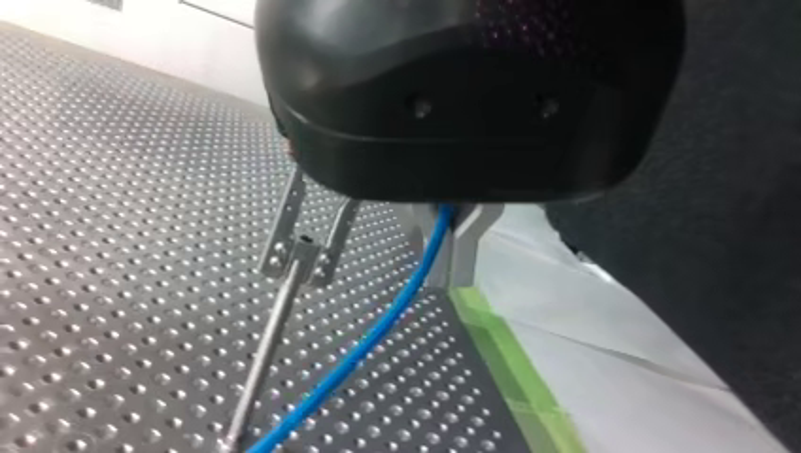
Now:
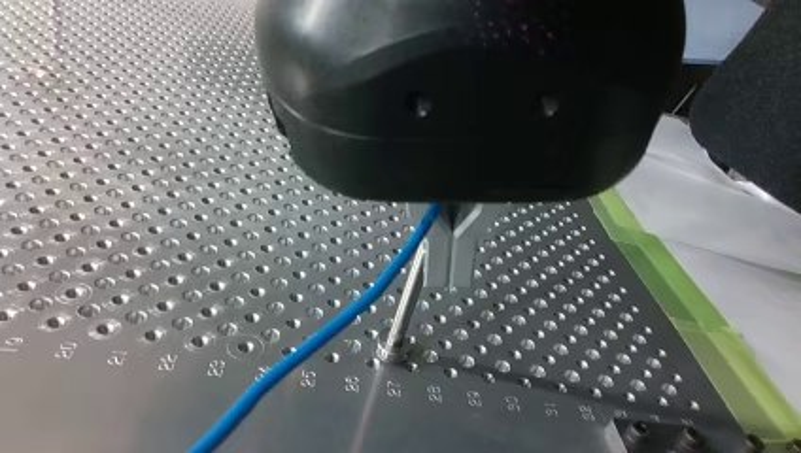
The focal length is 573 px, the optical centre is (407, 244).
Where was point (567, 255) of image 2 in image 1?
[420, 338]
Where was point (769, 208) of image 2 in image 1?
[611, 289]
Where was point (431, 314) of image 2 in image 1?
[280, 403]
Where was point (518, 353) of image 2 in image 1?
[362, 441]
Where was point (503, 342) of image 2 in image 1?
[349, 430]
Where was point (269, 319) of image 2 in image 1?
[104, 414]
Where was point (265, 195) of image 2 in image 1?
[117, 276]
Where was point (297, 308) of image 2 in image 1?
[137, 401]
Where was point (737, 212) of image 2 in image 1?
[579, 293]
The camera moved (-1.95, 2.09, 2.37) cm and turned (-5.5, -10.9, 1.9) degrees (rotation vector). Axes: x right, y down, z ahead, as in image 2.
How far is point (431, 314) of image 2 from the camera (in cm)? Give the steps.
In image 1: (280, 403)
Lens distortion: small
With the camera's turn undone = (280, 403) rotated by (5.5, 10.9, -1.9) degrees = (397, 344)
Parallax in x = 397 − 431 = -34 px
Pixels from centre = 397 − 407 = -10 px
Depth = (focal length × move right − pixels from centre × move ahead) / parallax = (573 × (-1.95) − (-10) × 2.37) / (-34) = (-1117.35 − (-23.7)) / (-34) = -1093.65 / (-34) = 32.2 cm
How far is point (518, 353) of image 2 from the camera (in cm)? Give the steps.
In image 1: (362, 441)
Lens distortion: small
With the camera's turn undone = (362, 441) rotated by (5.5, 10.9, -1.9) degrees = (477, 381)
Parallax in x = 477 − 518 = -41 px
Pixels from centre = 477 − 407 = 70 px
Depth = (focal length × move right − pixels from centre × move ahead) / parallax = (573 × (-1.95) − 70 × 2.37) / (-41) = (-1117.35 − 165.9) / (-41) = -1283.25 / (-41) = 31.3 cm
